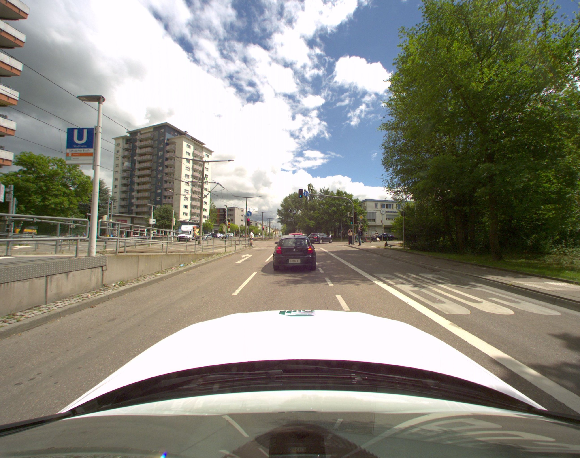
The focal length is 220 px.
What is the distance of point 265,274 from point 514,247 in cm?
1488

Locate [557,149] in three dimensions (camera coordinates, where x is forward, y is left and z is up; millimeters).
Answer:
(8248, -9999, 2929)

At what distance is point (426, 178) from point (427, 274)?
476 centimetres

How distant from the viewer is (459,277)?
7.22 meters

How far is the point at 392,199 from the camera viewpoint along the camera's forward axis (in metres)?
17.7

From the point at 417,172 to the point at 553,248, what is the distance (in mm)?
8427

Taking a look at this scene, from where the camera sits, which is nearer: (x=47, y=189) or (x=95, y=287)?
(x=95, y=287)

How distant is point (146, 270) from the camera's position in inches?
279

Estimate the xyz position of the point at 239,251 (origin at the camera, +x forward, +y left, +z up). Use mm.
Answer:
(16771, 4194, -1846)

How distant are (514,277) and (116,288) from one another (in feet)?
36.3

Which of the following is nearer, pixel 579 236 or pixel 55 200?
pixel 579 236

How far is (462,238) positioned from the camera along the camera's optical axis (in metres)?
14.2

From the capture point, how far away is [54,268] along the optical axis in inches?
173

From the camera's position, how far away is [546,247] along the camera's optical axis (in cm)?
1110

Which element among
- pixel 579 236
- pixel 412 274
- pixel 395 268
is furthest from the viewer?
pixel 579 236

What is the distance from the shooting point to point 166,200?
76.1 meters

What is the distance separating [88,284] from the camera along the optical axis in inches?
201

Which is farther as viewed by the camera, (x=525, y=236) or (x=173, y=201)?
(x=173, y=201)

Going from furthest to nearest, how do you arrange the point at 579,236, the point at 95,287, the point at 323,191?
the point at 323,191
the point at 579,236
the point at 95,287

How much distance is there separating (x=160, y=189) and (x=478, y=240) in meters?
88.0

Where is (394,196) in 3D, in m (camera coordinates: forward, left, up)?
(18.39, -8.54, 2.66)

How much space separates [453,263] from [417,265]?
1.35 m

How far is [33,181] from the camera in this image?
81.2 ft
